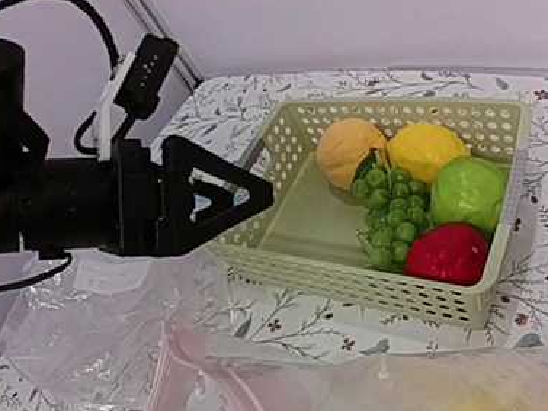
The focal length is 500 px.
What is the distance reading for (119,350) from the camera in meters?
0.481

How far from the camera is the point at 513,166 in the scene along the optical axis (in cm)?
37.5

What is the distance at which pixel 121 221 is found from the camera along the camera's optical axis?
0.841 feet

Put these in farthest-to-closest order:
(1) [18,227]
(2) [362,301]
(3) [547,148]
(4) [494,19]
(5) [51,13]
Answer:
1. (5) [51,13]
2. (4) [494,19]
3. (3) [547,148]
4. (2) [362,301]
5. (1) [18,227]

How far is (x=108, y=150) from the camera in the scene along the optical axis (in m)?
0.281

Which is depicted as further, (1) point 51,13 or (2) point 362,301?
(1) point 51,13

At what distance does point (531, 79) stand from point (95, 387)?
61.9 centimetres

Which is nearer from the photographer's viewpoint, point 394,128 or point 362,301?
point 362,301

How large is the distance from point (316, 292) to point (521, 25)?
0.407 m

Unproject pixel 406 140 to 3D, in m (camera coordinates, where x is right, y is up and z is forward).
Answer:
(0.130, 0.065, 0.476)

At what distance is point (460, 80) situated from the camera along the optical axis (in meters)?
0.598

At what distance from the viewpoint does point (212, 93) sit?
857mm

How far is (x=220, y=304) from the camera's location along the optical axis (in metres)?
0.530

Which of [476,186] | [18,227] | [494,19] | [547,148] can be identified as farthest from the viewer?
[494,19]

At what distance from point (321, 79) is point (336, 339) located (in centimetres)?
43.1

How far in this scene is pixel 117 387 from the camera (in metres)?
0.481

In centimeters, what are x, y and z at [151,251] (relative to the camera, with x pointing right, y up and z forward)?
(-6.7, -2.5, 26.8)

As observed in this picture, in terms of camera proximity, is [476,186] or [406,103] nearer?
[476,186]

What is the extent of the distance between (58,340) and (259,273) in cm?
24.2

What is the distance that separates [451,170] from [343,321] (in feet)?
0.557

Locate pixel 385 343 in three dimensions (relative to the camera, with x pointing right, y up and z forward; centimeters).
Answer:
(9.9, -12.1, 41.7)

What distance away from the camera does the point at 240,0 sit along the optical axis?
2.400 feet

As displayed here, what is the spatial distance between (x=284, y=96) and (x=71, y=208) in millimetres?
533
